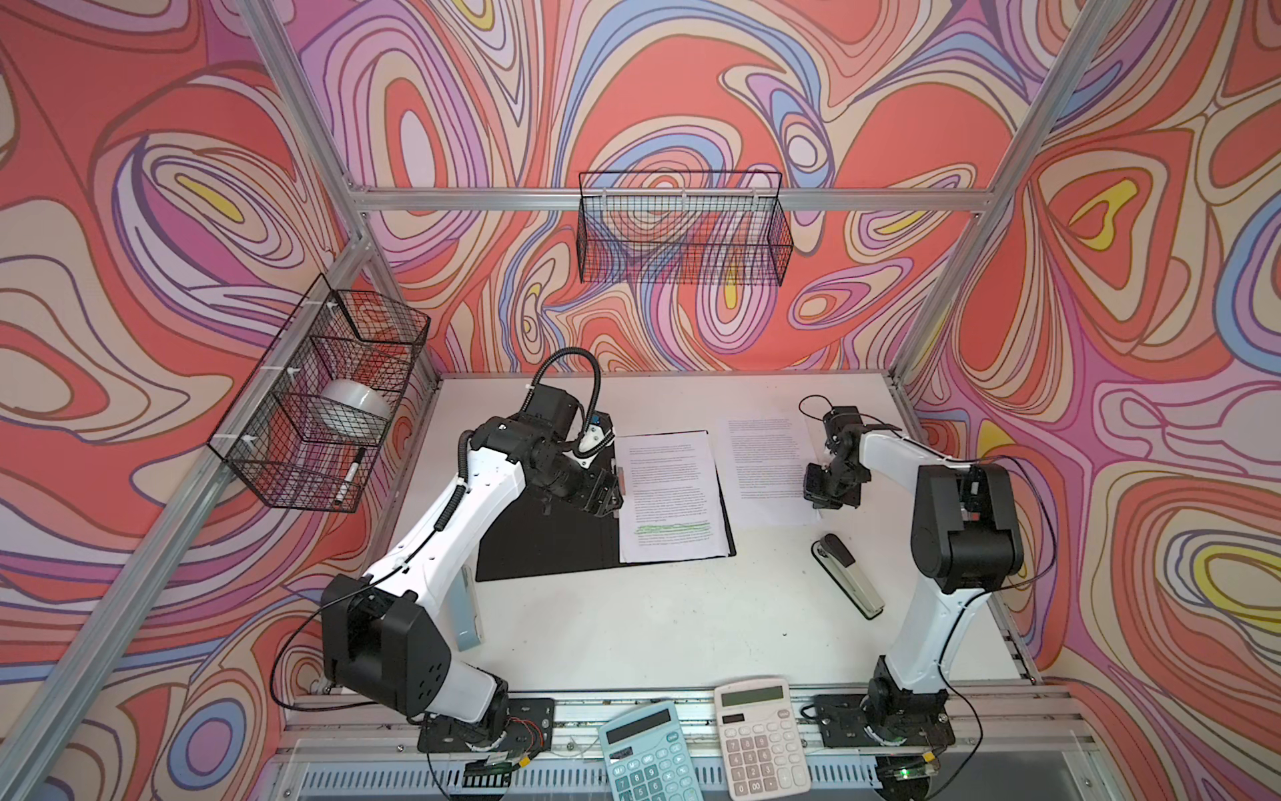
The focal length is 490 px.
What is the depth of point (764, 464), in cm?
107.7
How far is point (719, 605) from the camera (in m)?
0.874
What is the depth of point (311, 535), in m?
0.827
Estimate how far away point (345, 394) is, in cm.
74.9
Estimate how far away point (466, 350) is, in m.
1.221
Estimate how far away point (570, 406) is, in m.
0.669
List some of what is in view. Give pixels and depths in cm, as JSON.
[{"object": "blue folder with black inside", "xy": [672, 505], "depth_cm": 99.6}, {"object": "white tape roll", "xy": [354, 392], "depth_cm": 75.4}]
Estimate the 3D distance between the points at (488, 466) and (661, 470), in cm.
56.4
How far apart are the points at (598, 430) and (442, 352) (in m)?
0.673
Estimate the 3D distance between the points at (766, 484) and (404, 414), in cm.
84.6
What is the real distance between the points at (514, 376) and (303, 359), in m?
0.552
